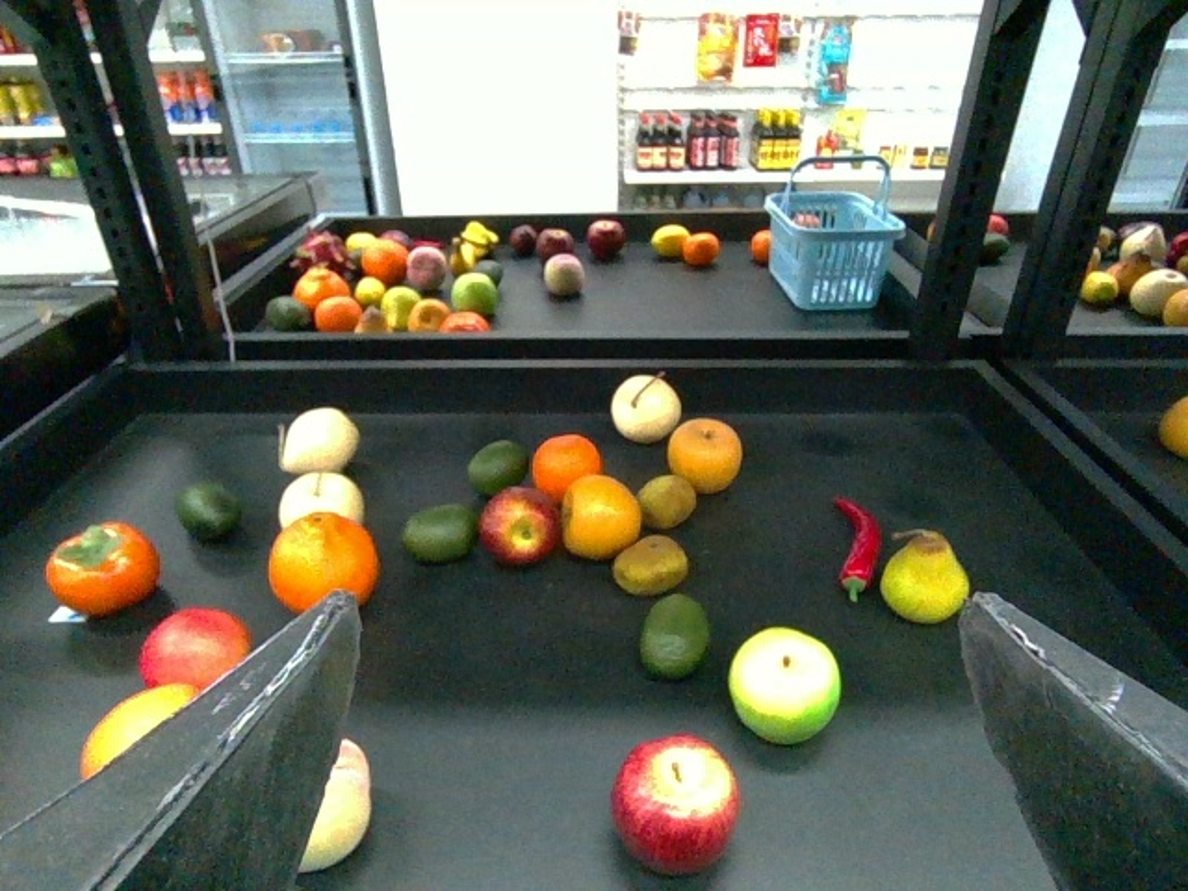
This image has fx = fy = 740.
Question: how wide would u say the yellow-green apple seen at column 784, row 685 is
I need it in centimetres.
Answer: 8

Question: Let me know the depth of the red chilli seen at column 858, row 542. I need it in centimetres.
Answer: 75

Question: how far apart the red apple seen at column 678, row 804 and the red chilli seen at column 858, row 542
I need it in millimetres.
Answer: 387

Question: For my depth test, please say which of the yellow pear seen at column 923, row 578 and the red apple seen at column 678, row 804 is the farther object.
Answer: yellow pear

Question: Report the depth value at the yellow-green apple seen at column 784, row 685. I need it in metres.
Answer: 0.54

